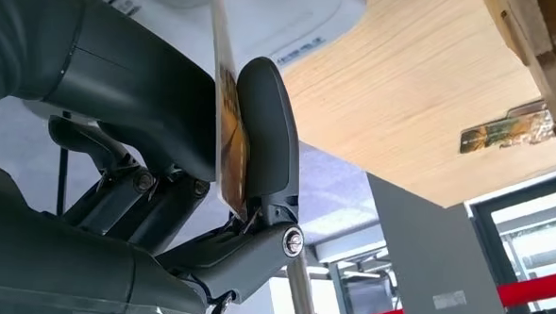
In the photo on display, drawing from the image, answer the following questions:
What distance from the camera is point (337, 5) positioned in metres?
0.182

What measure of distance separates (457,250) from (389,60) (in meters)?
0.813

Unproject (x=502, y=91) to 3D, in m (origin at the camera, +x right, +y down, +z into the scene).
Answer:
(0.175, -0.051, 0.324)

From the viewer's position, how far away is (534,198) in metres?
3.297

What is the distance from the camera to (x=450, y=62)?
279 millimetres

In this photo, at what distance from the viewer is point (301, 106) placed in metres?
0.287

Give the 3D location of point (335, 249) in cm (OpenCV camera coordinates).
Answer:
(53.2, 86.2, 379.5)

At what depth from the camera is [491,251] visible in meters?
3.373

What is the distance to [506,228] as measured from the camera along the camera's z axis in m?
3.362

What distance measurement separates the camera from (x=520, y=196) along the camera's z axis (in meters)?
3.321

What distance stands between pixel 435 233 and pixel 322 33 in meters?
0.897

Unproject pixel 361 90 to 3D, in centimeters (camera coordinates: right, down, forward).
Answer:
(5.7, -4.6, 28.7)

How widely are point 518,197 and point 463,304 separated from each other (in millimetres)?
2862

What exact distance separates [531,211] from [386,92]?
11.924 feet

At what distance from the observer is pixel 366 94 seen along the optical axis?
0.292 metres

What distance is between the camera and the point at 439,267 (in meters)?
0.951
